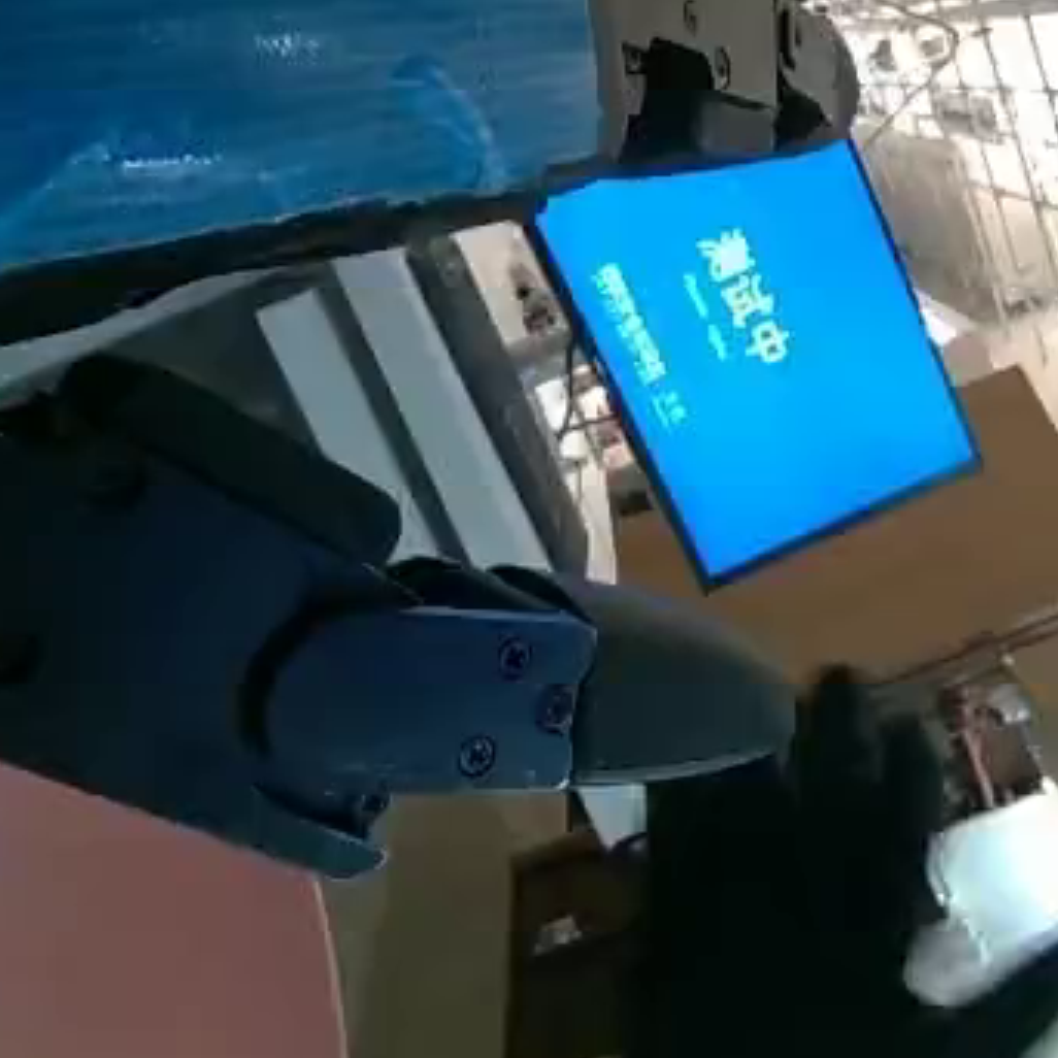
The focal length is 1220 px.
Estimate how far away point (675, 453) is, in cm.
129.6
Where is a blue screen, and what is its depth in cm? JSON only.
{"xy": [753, 344], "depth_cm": 128.8}
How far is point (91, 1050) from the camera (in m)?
0.301
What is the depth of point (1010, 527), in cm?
316.0
